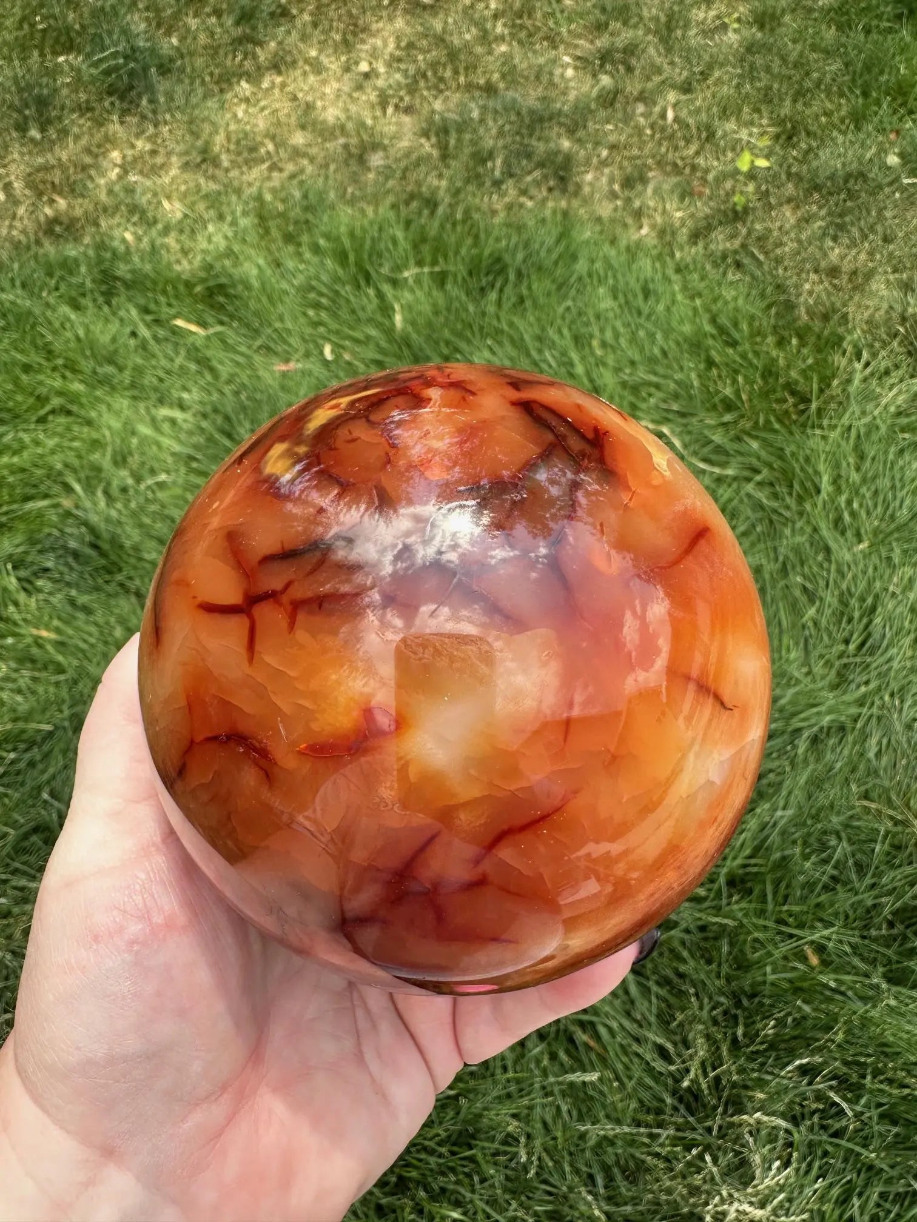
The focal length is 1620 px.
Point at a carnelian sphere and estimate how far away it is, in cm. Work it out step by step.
Location: (452, 677)
Endpoints: (188, 511), (722, 848)
Apparent size = √((722 − 188)² + (848 − 511)²) = 631 px
Real size ≈ 12.4 cm
Depth = focal length × real size ÷ apparent size = 1620 × 12.4 ÷ 631 = 31.8 cm
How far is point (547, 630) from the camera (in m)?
0.309
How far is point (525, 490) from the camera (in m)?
0.321
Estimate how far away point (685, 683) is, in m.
0.319
